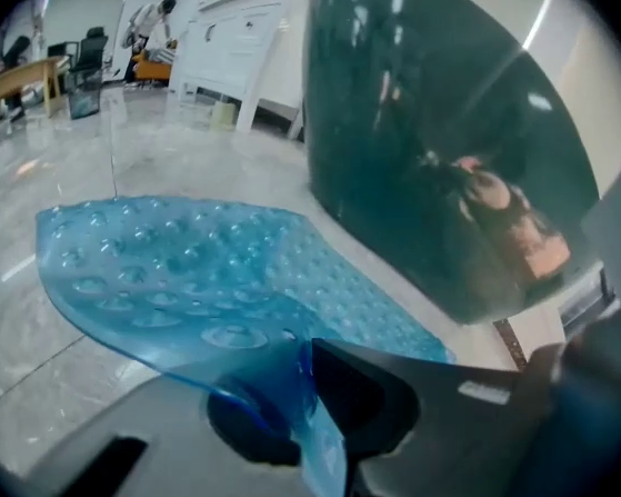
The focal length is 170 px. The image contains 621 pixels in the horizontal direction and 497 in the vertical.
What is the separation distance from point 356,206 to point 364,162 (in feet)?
0.346

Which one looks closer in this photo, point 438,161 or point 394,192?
point 438,161

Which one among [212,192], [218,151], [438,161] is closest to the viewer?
[438,161]

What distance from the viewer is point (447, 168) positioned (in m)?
0.246

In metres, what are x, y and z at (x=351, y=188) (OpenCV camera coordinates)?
(0.097, -0.142, 0.382)

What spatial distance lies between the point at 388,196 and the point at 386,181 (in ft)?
0.105

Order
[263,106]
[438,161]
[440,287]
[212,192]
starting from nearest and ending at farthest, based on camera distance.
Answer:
[438,161] < [212,192] < [440,287] < [263,106]

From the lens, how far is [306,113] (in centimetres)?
38.3

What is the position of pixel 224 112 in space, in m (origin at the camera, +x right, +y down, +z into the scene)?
(-0.423, -0.703, 0.669)

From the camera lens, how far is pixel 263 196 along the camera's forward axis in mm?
397

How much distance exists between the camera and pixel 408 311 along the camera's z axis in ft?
1.168

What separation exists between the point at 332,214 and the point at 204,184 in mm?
336

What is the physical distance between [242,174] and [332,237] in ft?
0.990

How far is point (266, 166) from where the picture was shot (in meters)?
0.522

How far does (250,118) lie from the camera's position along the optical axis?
662mm

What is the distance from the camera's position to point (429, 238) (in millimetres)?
341

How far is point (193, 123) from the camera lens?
57.5 cm

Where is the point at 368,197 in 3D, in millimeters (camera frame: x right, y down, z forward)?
(132, -117, 369)

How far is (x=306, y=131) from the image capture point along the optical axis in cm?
41.4

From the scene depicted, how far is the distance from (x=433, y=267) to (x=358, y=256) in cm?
20.0

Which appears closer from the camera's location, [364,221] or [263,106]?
[364,221]

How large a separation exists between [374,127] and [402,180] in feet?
0.382

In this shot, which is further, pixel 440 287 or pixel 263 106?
pixel 263 106
